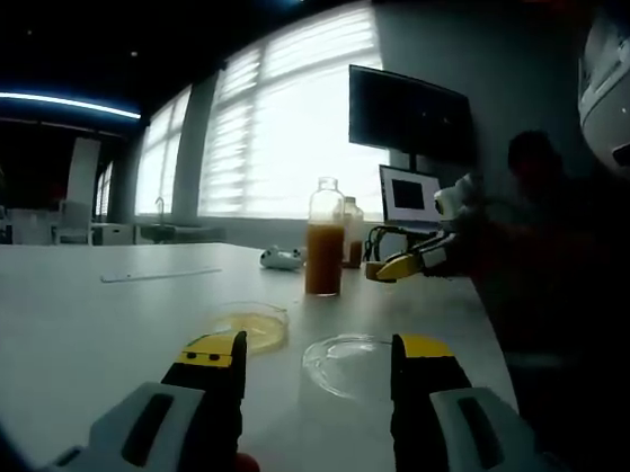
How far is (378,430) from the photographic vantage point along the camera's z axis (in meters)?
0.109

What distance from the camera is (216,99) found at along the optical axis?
211.3 centimetres

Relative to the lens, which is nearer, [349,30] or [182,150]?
[349,30]

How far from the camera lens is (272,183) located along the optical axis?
1.665 m

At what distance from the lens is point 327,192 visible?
42.2 cm

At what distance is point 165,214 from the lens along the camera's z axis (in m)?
2.506

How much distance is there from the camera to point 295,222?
152.4 cm

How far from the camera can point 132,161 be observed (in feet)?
11.507

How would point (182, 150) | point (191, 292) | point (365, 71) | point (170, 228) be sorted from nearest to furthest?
point (191, 292), point (365, 71), point (170, 228), point (182, 150)

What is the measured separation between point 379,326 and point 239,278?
0.339 metres

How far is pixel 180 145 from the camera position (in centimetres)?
239.9

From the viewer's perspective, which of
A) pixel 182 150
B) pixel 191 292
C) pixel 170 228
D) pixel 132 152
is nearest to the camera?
pixel 191 292

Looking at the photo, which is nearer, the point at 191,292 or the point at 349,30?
the point at 191,292

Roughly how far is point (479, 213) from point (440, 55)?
4.715 feet

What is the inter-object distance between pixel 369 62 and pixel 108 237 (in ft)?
10.172

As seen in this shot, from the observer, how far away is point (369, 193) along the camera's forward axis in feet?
4.330

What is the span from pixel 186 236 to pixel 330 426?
5.824 ft

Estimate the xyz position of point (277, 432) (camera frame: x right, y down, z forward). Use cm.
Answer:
(-2.2, 12.0, 10.9)

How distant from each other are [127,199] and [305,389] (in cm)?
486.8

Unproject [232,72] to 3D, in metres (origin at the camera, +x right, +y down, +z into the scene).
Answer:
(-0.880, -1.757, 2.028)

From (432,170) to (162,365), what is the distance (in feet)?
4.206

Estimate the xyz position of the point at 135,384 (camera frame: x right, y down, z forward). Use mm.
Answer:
(-138, 116, 118)

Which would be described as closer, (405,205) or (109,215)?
(405,205)
